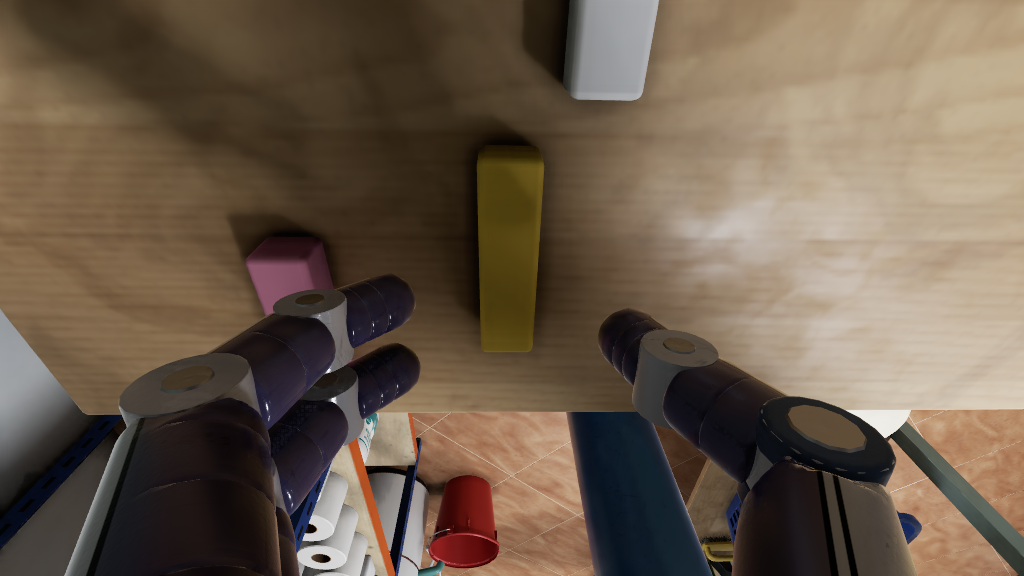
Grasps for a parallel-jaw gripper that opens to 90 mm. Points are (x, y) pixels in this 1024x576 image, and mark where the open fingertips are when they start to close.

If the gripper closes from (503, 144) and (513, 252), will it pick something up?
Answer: No

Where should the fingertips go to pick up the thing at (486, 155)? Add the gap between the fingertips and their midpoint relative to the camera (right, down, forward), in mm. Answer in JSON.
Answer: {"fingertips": [[453, 248], [560, 248]], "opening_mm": 46, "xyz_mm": [-2, -17, 181]}

